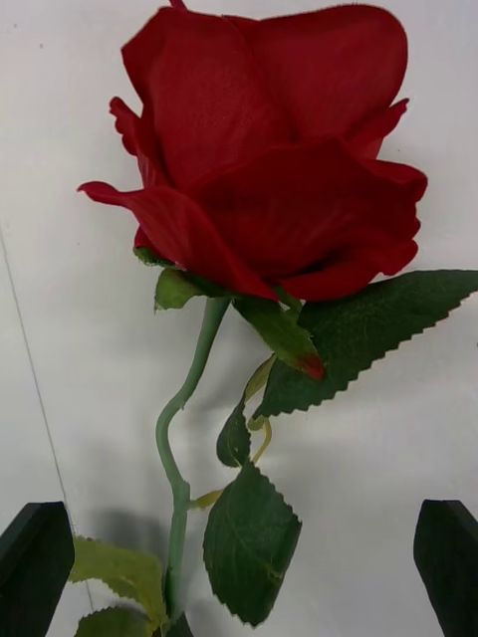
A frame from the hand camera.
<question>From the camera's viewpoint, is the point at <397, 358> closer in than the point at <333, 344>?
A: Yes
B: No</question>
<answer>B</answer>
<question>From the camera's viewpoint, is the point at <30, 413> closer in than the point at <160, 17>?
A: Yes
B: No</question>
<answer>B</answer>
<question>From the camera's viewpoint, is the point at <337, 411> closer in than the point at <178, 103>?
A: Yes
B: No</question>
<answer>B</answer>
<question>What's the distance to the point at <264, 441> from the camera position?
A: 25.3 centimetres
B: 15.3 centimetres</question>
<answer>B</answer>
<question>Quick check: how far is the point at <333, 344> from the point at <337, 411>?
A: 6.1 centimetres
B: 2.8 centimetres</question>
<answer>A</answer>
<question>Quick check: how far is the point at <160, 17> from the point at <30, 413>?
A: 14.8 centimetres
B: 32.6 centimetres
C: 21.9 centimetres</question>
<answer>A</answer>
